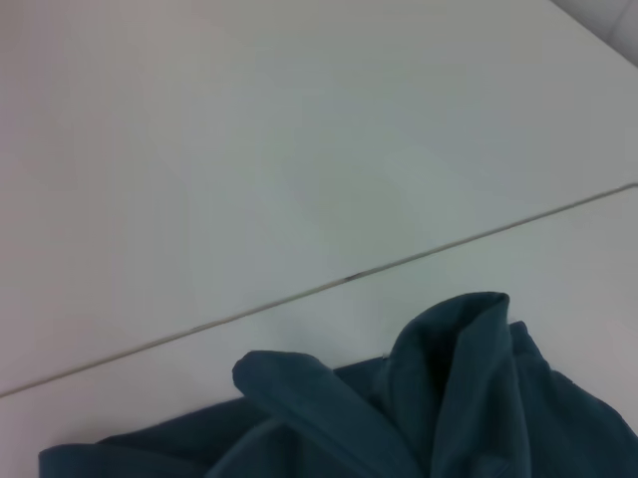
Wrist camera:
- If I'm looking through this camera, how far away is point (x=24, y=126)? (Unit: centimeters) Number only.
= 45.9
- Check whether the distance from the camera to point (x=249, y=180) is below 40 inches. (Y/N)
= Y
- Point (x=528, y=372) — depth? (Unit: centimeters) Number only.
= 37.7
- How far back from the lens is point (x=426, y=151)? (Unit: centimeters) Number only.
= 52.0
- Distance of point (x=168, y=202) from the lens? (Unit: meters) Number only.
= 0.433
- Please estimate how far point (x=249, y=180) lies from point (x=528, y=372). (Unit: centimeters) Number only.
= 23.7
